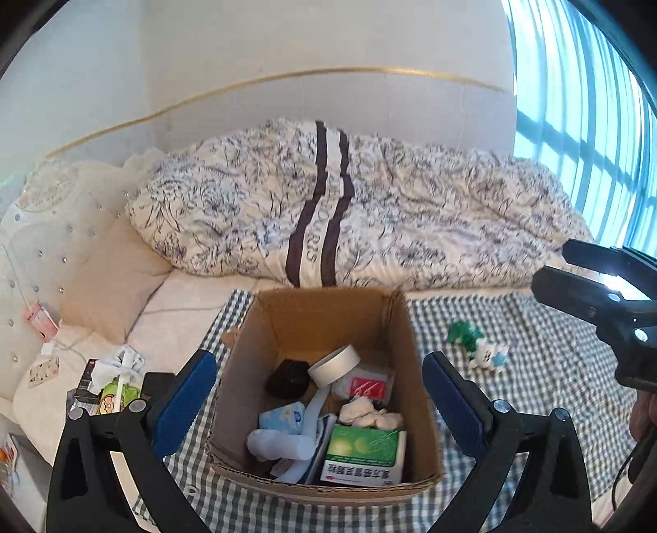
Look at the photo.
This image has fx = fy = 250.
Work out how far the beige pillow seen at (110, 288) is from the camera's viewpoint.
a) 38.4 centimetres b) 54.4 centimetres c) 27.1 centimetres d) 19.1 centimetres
b)
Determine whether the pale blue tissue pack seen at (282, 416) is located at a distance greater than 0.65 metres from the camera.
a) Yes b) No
b)
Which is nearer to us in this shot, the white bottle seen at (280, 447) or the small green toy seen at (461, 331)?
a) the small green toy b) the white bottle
b)
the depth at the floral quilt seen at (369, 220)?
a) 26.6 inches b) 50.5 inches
a)
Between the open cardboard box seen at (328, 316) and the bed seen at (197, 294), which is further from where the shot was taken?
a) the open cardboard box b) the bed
b)
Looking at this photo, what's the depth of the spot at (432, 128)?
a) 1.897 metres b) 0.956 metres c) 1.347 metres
b)
